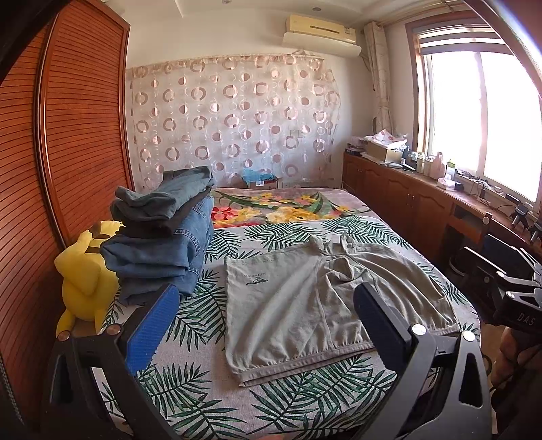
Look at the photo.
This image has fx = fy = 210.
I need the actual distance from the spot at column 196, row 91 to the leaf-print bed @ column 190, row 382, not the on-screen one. 233 centimeters.
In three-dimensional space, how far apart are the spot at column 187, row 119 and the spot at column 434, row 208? 239 centimeters.
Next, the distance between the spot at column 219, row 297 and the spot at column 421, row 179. 170 centimeters.
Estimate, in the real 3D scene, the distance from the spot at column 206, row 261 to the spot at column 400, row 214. 169 centimeters.
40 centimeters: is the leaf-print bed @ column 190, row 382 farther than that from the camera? No.
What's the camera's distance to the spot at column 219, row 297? 34 centimeters.
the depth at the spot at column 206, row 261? 43 centimeters.
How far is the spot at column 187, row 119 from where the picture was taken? 189 centimeters.
